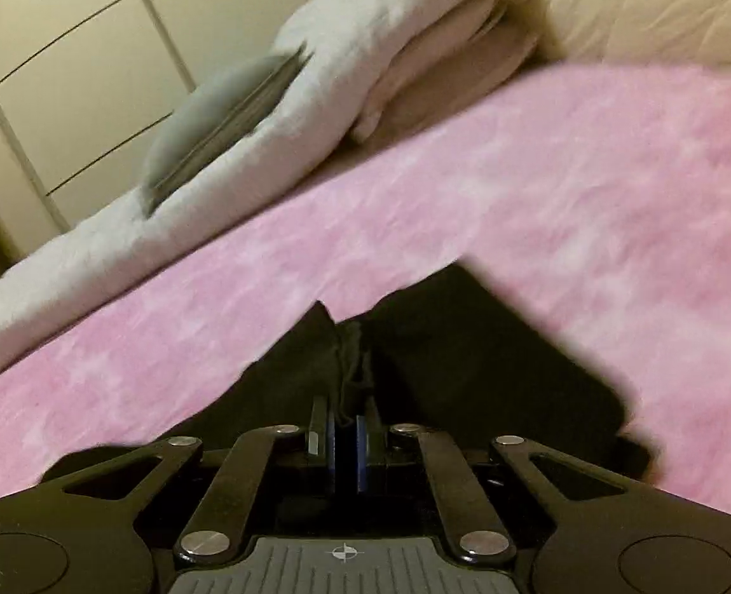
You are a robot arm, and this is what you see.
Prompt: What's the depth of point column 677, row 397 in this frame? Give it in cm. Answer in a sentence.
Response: The distance between the lens and point column 677, row 397 is 18.7 cm.

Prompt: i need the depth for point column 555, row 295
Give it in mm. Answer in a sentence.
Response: The camera is separated from point column 555, row 295 by 294 mm.

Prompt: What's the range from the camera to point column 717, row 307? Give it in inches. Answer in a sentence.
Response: Point column 717, row 307 has a depth from the camera of 8.4 in.

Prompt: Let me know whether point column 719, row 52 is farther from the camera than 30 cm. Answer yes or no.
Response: yes

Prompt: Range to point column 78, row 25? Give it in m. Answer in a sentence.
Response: Looking through the camera, point column 78, row 25 is about 1.655 m away.

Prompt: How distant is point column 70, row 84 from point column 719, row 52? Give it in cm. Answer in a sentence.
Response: The straight-line distance between point column 719, row 52 and point column 70, row 84 is 236.2 cm.

